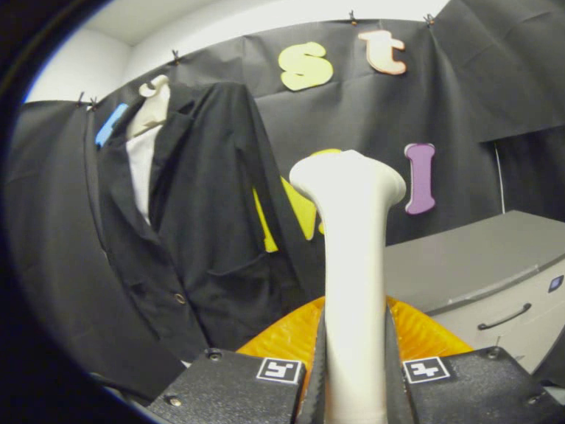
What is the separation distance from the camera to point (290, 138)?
0.758 metres

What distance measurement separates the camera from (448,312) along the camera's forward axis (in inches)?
9.89

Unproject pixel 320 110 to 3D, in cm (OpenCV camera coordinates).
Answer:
(11.0, -40.2, 75.4)

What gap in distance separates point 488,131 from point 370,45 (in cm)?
60.1

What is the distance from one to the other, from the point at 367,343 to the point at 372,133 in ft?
2.640

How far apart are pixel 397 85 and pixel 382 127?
8.43 inches

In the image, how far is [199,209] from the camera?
389 millimetres

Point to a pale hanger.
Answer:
[155,94]

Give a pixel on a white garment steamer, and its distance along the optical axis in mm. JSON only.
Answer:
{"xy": [353, 282], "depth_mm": 120}

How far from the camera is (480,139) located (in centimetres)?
59.5

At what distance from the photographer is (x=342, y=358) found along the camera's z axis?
91 mm

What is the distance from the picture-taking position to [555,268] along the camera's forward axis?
0.596 ft

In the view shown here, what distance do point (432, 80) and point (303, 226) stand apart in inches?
32.43

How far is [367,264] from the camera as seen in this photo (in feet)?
0.408

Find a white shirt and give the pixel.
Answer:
(143, 168)

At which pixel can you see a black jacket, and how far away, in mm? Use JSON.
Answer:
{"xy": [205, 231], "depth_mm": 387}

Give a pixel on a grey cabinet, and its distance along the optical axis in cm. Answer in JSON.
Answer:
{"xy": [499, 282], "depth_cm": 23.0}

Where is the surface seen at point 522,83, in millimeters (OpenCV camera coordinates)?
(624, -435, 295)

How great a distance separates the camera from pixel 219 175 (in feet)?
1.266

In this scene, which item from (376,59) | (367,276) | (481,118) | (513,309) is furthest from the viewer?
(376,59)

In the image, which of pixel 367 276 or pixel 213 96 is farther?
pixel 213 96

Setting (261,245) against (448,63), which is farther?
(448,63)
